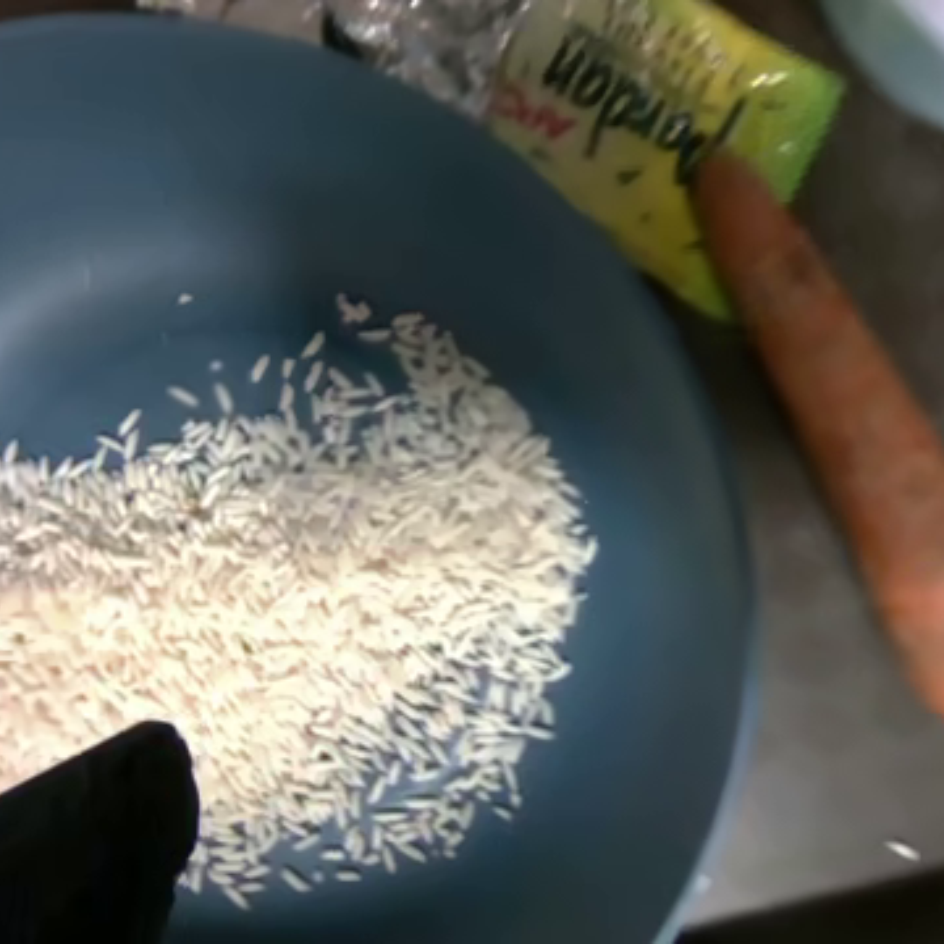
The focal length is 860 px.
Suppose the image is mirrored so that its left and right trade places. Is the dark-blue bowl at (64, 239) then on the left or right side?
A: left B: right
B
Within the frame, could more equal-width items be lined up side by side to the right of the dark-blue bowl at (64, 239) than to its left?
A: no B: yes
B
